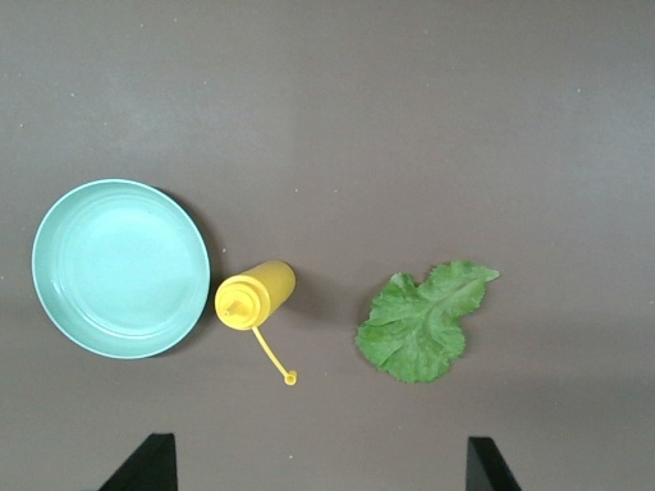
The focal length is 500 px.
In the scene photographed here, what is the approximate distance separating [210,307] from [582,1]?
51.5 centimetres

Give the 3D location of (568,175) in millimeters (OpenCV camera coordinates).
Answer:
(258, -75, 517)

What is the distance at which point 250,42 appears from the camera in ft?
1.77

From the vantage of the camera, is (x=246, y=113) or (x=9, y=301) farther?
(x=9, y=301)

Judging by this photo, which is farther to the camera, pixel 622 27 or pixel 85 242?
pixel 85 242

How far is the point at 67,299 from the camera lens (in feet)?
1.89

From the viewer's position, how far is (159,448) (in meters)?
0.14

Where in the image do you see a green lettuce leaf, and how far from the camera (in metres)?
[422, 324], 0.536 metres

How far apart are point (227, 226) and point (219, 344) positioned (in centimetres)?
13.6

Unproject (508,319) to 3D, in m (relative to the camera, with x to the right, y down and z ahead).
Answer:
(0.202, 0.082, 0.538)

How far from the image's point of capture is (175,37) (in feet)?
1.80

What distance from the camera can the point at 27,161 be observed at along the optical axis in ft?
1.90

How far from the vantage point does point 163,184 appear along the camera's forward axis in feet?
1.85

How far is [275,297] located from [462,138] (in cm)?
26.0

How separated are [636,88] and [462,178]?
20.2 cm

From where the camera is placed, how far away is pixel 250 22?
1.764 feet

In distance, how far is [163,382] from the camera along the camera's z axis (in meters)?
0.59

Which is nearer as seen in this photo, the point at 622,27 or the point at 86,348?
the point at 622,27
